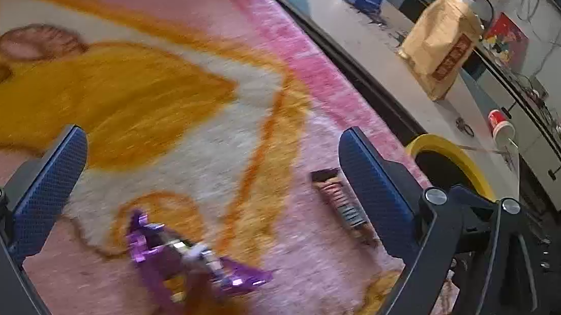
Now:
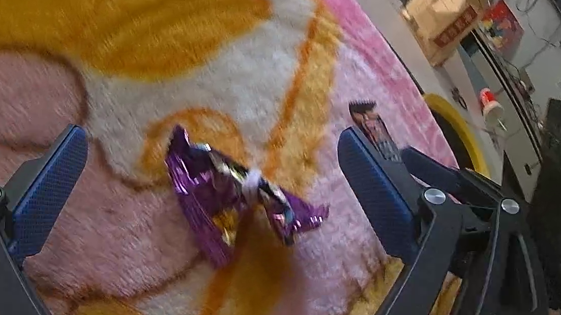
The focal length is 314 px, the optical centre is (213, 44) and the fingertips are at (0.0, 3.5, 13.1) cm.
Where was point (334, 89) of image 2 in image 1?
[298, 159]
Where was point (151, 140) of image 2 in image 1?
[119, 219]
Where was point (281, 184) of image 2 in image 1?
[237, 252]
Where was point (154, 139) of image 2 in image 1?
[121, 219]
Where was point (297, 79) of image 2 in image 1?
[258, 155]
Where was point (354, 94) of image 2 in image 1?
[321, 161]
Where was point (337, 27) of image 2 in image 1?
[307, 95]
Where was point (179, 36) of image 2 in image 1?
[145, 128]
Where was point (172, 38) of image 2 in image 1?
[138, 131]
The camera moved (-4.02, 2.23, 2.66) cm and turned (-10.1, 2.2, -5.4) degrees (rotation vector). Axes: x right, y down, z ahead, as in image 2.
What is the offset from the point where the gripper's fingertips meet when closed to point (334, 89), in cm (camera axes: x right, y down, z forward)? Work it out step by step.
Match in image 1: (298, 159)
Lens distortion: small
With the camera's turn undone = (298, 159) rotated by (10.1, -2.2, 5.4) degrees = (273, 105)
Parallax in x = 273 - 334 = -61 px
Pixels from centre = 273 - 213 = 60 px
Depth = (focal length · move right - pixels from centre · move ahead) / parallax = (314 · (-4.02) - 60 · 2.66) / (-61) = (-1262.28 - 159.6) / (-61) = -1421.88 / (-61) = 23.3 cm
Right of the camera ≈ 9.6 cm
Down from the camera ≈ 3.6 cm
Offset = (right, down, depth) - fingertips = (9.6, 3.6, 23.3) - (0.0, 3.5, 13.1) = (9.6, 0.1, 10.2) cm
Between the fingers? no
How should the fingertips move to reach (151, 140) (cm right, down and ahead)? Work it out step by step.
Match in image 1: (119, 219)
Lens distortion: too large to triangulate
Depth ≈ 14.3 cm
Right of the camera ≈ -3.0 cm
Down from the camera ≈ 4.6 cm
Offset = (right, down, depth) - fingertips = (-3.0, 4.6, 14.3) - (0.0, 3.5, 13.1) = (-3.0, 1.1, 1.2) cm
Between the fingers? maybe
